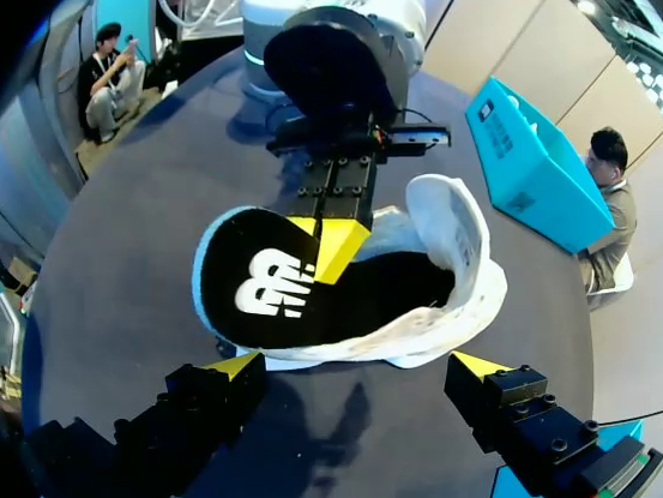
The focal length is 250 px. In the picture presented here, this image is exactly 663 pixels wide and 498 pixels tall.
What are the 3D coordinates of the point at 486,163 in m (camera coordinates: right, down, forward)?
(0.298, -0.174, 0.410)

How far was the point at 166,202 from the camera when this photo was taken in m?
0.25

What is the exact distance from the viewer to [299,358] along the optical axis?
137 mm

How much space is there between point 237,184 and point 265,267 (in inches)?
7.97

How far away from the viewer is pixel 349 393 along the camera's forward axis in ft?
0.65

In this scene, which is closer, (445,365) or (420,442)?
(420,442)

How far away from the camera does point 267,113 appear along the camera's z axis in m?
0.35

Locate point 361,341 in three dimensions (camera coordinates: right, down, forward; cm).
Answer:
(1.6, 5.0, 13.1)

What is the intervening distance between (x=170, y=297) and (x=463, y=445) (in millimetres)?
338

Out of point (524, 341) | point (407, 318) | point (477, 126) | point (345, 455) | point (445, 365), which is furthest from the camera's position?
point (477, 126)

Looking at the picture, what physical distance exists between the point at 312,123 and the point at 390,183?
19.3 centimetres

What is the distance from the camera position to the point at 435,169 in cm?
37.3

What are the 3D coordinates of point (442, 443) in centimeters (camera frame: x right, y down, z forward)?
(10.9, 19.9, 18.3)

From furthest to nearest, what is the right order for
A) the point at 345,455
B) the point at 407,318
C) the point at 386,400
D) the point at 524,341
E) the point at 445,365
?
1. the point at 524,341
2. the point at 445,365
3. the point at 386,400
4. the point at 345,455
5. the point at 407,318

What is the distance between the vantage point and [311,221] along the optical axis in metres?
0.15

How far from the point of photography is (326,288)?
0.15 meters

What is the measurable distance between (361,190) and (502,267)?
0.968 feet

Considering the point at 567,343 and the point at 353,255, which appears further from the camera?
the point at 567,343

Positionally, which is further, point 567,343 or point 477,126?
point 477,126

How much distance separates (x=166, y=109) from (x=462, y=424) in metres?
0.63

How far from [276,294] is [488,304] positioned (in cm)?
19.6

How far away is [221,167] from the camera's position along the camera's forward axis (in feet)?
0.94

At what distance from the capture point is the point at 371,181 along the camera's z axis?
0.477 ft
